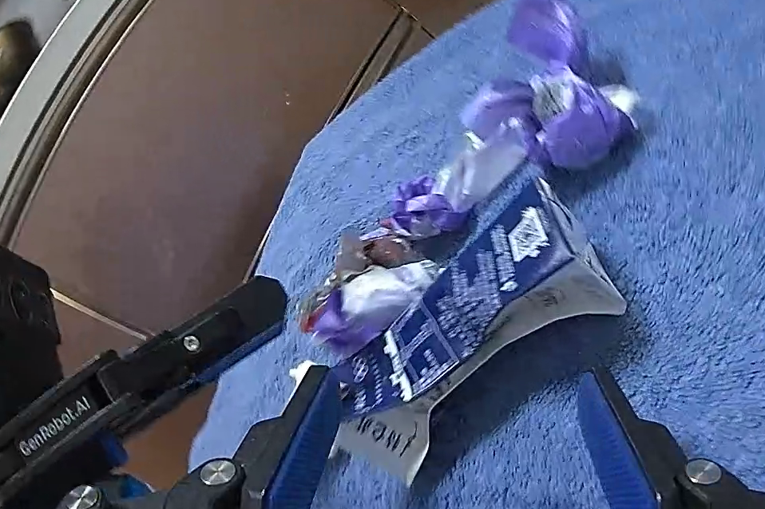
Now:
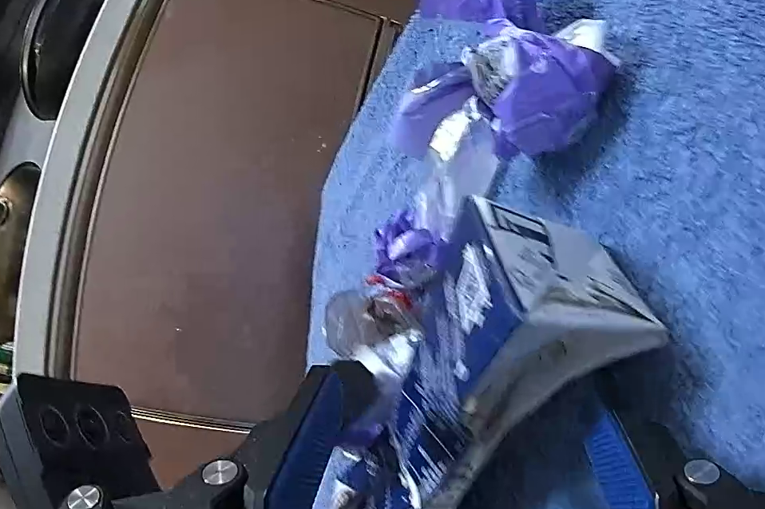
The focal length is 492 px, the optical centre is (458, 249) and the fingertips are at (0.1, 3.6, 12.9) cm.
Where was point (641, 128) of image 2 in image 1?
[637, 173]
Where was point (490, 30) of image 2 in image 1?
[551, 68]
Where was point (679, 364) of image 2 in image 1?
[630, 329]
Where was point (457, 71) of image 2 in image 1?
[521, 90]
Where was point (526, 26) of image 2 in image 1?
[580, 76]
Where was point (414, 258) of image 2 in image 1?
[425, 216]
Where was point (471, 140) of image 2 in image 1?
[502, 142]
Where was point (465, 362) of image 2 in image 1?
[502, 281]
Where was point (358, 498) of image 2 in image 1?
[347, 389]
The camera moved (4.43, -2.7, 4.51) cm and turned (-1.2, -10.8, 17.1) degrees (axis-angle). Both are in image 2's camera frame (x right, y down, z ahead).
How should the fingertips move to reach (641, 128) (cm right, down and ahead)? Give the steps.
Match in image 1: (637, 173)
Lens distortion: significant, but it mostly cancels in the depth
Without the rotation = (637, 173) rotated by (1.2, 10.8, -17.1) degrees = (715, 87)
Disparity in x = 715 - 641 = 74 px
Pixels from centre = 715 - 458 = 257 px
Depth = (focal length * move right - pixels from centre * move ahead) / disparity = (492 * 4.43 - 257 * 4.51) / 74 = (2179.56 - 1159.07) / 74 = 1020.49 / 74 = 13.8 cm
Right of the camera: about 5.5 cm
Down from the camera: about -3.6 cm
Offset = (right, down, depth) - fingertips = (5.5, -3.6, 13.8) - (0.1, 3.6, 12.9) = (5.4, -7.2, 0.9) cm
Between the fingers? no
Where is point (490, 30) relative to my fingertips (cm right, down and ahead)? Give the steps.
Match in image 1: (551, 68)
Lens distortion: significant, but it mostly cancels in the depth
Without the rotation = (551, 68) rotated by (1.2, 10.8, -17.1) degrees = (588, 13)
Disparity in x = 588 - 490 = 98 px
Pixels from centre = 588 - 458 = 130 px
Depth = (focal length * move right - pixels from centre * move ahead) / disparity = (492 * 4.43 - 130 * 4.51) / 98 = (2179.56 - 586.3) / 98 = 1593.26 / 98 = 16.3 cm
Right of the camera: about 1.1 cm
Down from the camera: about -7.8 cm
Offset = (right, down, depth) - fingertips = (1.1, -7.8, 16.3) - (0.1, 3.6, 12.9) = (1.0, -11.4, 3.4) cm
Between the fingers? no
